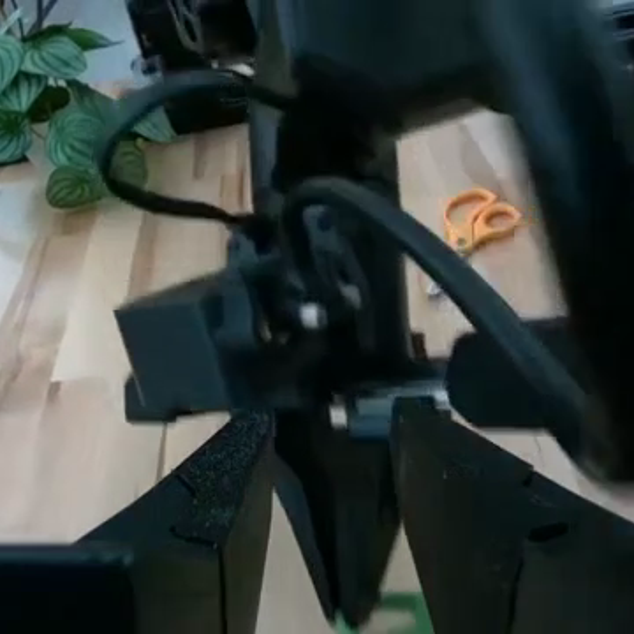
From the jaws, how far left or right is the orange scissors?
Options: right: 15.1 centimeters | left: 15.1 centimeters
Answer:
right: 15.1 centimeters
